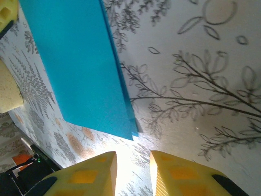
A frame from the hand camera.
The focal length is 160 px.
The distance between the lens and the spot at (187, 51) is 2.4 in.
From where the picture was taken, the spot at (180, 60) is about 2.5 in away.
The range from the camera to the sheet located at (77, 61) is 4.5 in.
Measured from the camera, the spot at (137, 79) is 3.3 in away.
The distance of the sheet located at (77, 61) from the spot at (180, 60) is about 3.0 in.
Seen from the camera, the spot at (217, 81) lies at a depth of 2.3 in.
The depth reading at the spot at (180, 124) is 3.1 in.
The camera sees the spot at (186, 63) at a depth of 2.5 in.
